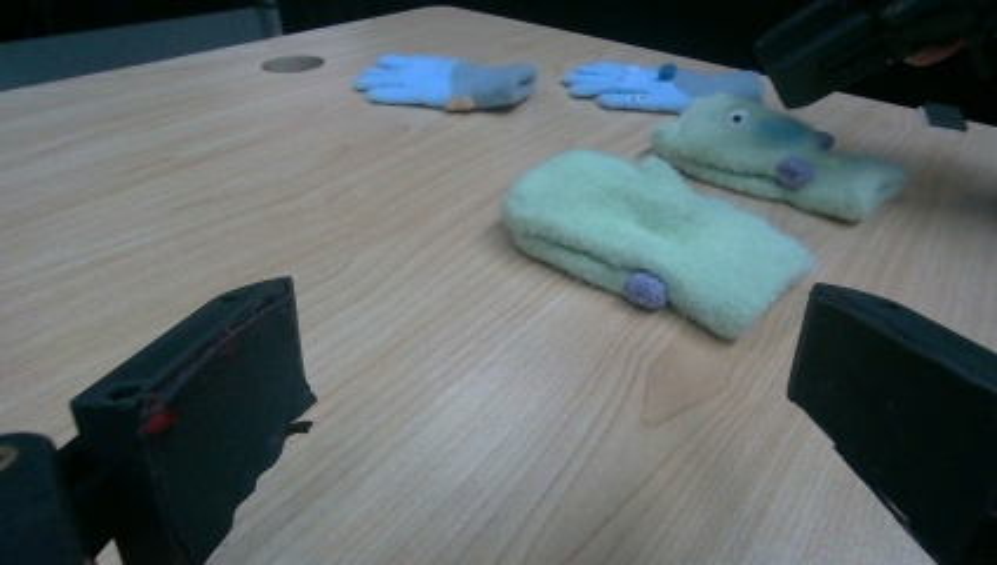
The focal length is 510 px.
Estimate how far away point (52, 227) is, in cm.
22.6
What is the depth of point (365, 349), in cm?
17.2
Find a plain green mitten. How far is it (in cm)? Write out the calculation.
Position in the image: (607, 217)
Opposite edges: (526, 176), (782, 294)
Apparent size = sqrt((782 - 526)**2 + (294 - 176)**2) = 282 px
True size ~ 10.7 cm
Depth = focal length * true size / apparent size = 510 * 10.7 / 282 = 19.4 cm
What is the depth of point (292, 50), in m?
0.45
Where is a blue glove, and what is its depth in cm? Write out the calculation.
Position in the image: (452, 85)
Opposite edges: (359, 75), (532, 91)
Apparent size = sqrt((532 - 359)**2 + (91 - 75)**2) = 174 px
True size ~ 12.9 cm
Depth = focal length * true size / apparent size = 510 * 12.9 / 174 = 37.8 cm
